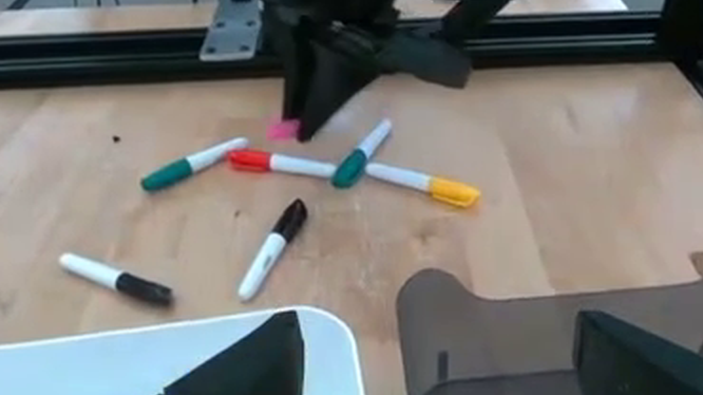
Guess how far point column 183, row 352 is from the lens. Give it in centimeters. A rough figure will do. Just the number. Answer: 26
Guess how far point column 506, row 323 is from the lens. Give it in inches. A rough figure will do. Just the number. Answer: 12
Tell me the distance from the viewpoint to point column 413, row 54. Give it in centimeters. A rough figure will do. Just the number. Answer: 35
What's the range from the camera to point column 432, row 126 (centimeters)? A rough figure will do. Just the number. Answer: 51
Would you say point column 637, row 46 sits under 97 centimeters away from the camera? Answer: yep
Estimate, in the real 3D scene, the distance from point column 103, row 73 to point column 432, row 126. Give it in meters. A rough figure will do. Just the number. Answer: 0.31
